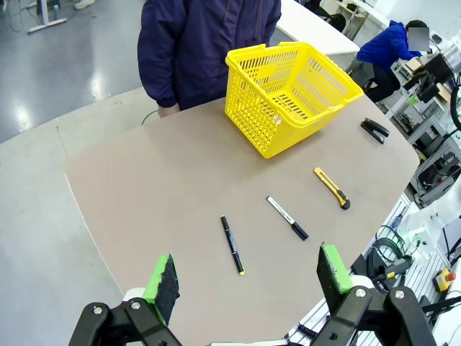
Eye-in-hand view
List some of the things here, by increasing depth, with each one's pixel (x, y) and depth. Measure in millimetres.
1. black marker pen: [240, 269], 513 mm
2. white marker with black cap: [294, 225], 597 mm
3. yellow utility knife: [344, 202], 671 mm
4. white table: [418, 278], 792 mm
5. yellow plastic basket: [279, 96], 830 mm
6. black stapler: [377, 131], 871 mm
7. white table: [296, 21], 1345 mm
8. white table: [47, 23], 2043 mm

